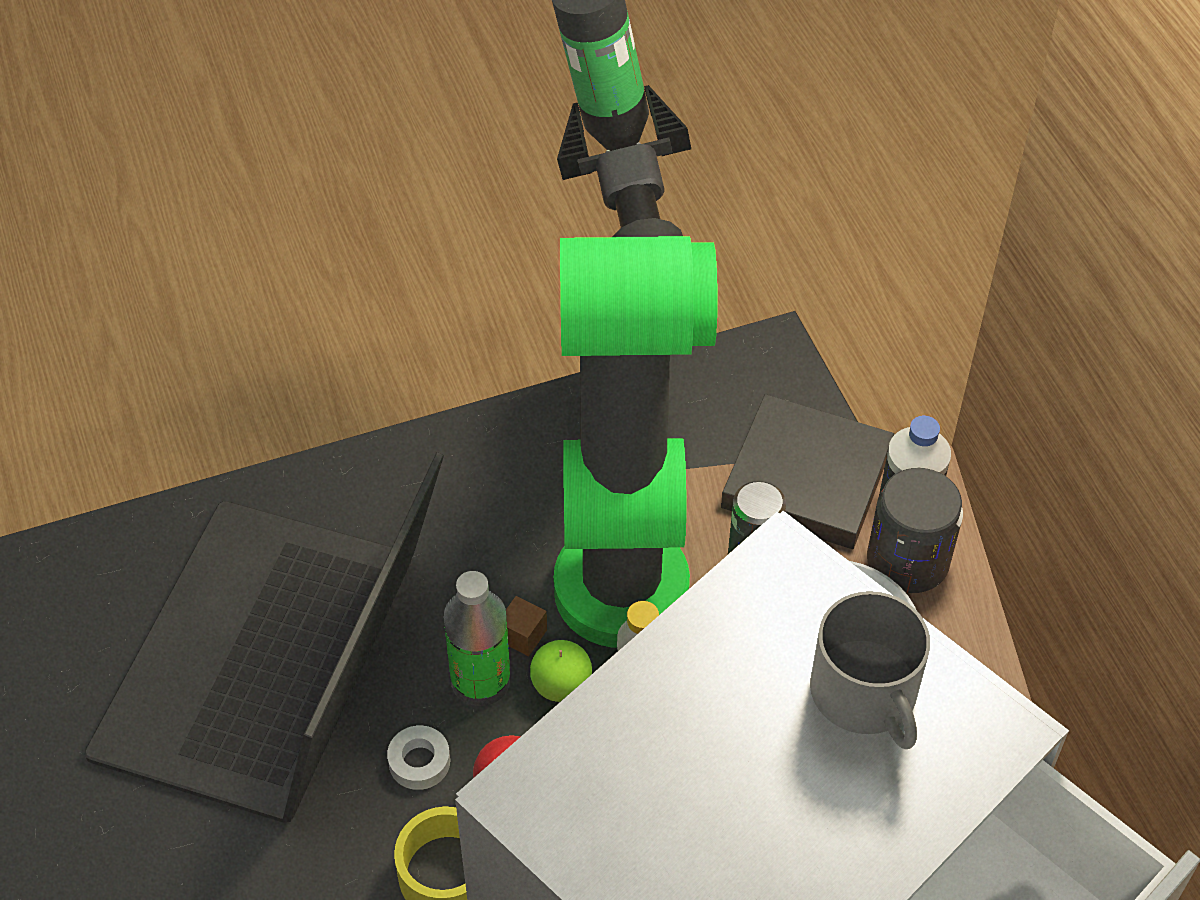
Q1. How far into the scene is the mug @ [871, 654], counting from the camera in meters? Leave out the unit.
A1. 1.63

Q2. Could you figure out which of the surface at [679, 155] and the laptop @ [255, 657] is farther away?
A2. surface at [679, 155]

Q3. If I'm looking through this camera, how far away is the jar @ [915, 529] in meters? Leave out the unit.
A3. 1.96

